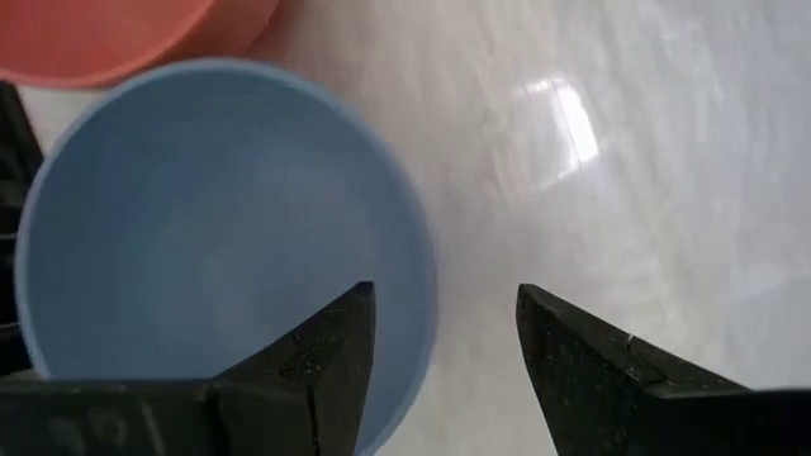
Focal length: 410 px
[request] Next target the blue bowl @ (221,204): what gripper-frame move gets the fingertips there? I need it in millimetres.
[reply] About 97 millimeters left, 1 millimeter up and 84 millimeters forward.
